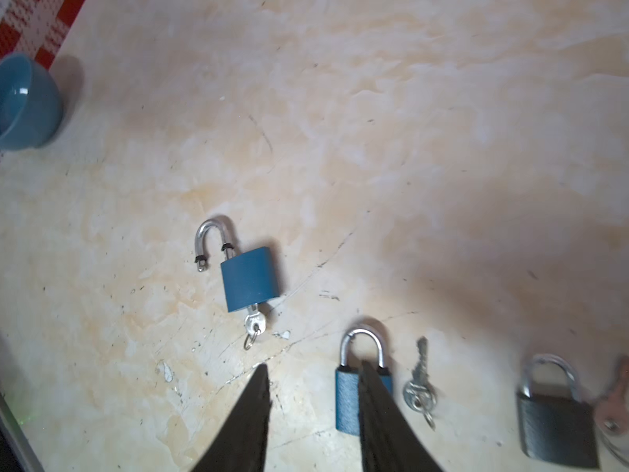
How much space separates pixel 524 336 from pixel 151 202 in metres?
0.329

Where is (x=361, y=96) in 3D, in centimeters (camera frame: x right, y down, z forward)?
(3.9, -10.9, 21.8)

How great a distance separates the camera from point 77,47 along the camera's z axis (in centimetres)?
36.2

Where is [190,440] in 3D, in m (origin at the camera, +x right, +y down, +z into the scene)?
(-0.101, 0.156, 0.218)

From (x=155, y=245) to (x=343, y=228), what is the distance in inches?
7.47

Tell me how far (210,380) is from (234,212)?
0.134m

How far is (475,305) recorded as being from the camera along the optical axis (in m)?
0.172

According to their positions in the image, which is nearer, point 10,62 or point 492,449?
point 492,449

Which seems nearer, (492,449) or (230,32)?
(492,449)

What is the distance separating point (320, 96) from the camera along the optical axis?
230 millimetres

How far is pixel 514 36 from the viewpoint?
189mm

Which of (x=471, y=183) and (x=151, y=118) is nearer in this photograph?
(x=471, y=183)

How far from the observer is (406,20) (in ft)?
0.711

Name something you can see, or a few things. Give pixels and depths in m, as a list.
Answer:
- inserted key [254, 325]: 0.210 m

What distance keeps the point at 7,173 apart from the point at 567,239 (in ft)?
2.054

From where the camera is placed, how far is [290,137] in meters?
0.233

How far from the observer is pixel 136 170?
287 mm

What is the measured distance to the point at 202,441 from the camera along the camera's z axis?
0.705ft
